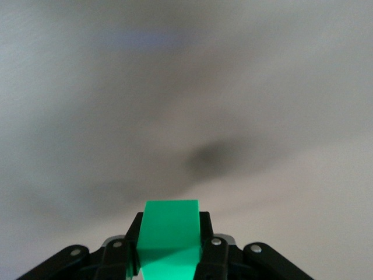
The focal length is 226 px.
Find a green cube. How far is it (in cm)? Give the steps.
Position in the image: (171, 232)
Edges: (137, 239), (200, 239)
Span in the image = 200 - 137 = 63 px
Physical span ≈ 3.4 cm
Distance = focal length × physical span / span in the image = 226 × 3.4 / 63 = 12.2 cm
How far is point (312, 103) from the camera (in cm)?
15.4
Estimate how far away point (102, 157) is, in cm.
18.2
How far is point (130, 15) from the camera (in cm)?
12.0
